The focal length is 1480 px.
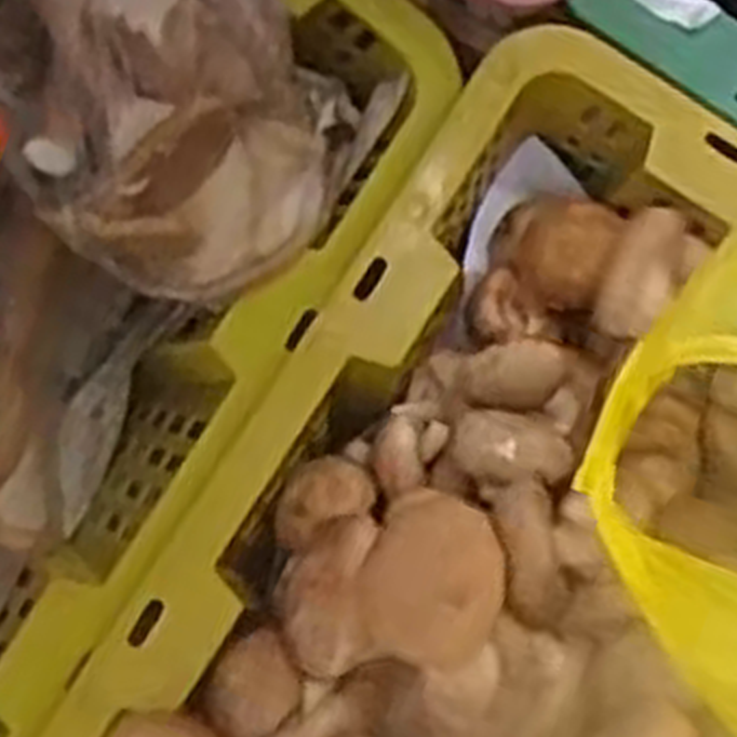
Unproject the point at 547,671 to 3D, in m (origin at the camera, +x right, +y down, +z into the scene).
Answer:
(0.055, 0.093, 0.449)

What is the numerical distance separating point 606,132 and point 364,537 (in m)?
0.193

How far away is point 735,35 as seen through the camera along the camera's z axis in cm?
55.8

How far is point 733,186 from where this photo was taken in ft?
1.773

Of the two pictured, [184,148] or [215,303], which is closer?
[184,148]

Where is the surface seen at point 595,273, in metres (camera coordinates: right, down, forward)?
(0.084, -0.035, 0.549)

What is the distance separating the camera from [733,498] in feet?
1.638

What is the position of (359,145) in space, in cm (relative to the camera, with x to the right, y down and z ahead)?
(-0.3, -8.3, 56.5)

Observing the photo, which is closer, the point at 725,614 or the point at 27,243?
the point at 725,614

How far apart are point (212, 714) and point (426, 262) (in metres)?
0.173

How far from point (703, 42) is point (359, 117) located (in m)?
0.132

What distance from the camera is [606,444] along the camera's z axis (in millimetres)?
439

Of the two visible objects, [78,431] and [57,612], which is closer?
[57,612]

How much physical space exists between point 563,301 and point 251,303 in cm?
12.0

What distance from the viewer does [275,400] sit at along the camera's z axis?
0.520 metres

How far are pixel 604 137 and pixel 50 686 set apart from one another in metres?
0.286

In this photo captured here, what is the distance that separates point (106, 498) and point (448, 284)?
0.491 ft

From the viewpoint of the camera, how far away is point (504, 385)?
51.2 cm

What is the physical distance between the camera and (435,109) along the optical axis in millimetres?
554

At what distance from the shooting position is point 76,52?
1.595 feet

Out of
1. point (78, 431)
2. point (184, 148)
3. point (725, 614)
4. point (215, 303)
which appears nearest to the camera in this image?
point (725, 614)

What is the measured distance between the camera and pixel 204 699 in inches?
19.56

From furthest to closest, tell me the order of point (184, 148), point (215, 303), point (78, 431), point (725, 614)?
point (78, 431) > point (215, 303) > point (184, 148) > point (725, 614)
